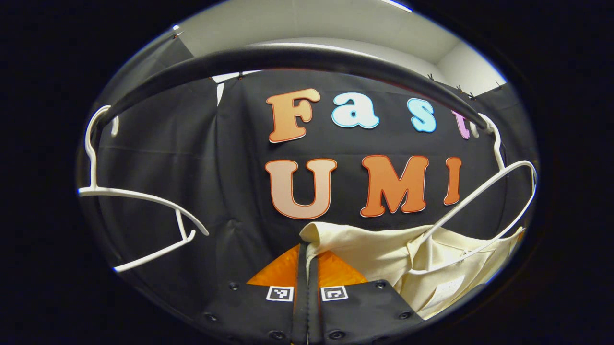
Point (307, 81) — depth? about 72.9 centimetres
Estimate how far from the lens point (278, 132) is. about 71.5 centimetres
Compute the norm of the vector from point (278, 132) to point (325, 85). about 41.1 centimetres
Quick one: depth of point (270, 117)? about 73.0 centimetres
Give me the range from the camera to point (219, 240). about 58.1 centimetres
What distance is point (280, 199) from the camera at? about 70.3 centimetres
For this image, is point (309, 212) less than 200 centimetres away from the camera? yes
